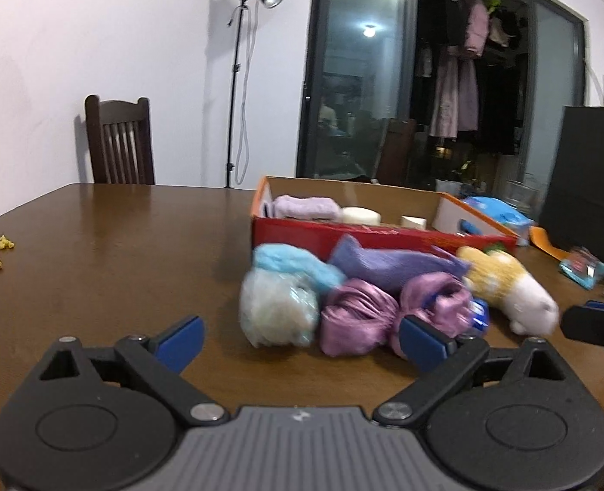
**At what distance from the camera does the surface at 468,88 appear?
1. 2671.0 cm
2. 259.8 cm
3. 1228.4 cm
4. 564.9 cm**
2

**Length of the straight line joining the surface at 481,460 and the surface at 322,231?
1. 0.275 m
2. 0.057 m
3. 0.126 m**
1

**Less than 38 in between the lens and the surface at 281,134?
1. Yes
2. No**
2

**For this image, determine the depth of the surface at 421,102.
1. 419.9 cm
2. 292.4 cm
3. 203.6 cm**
2

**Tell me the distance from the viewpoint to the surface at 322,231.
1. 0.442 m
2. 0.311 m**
2

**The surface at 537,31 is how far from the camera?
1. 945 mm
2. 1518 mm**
2

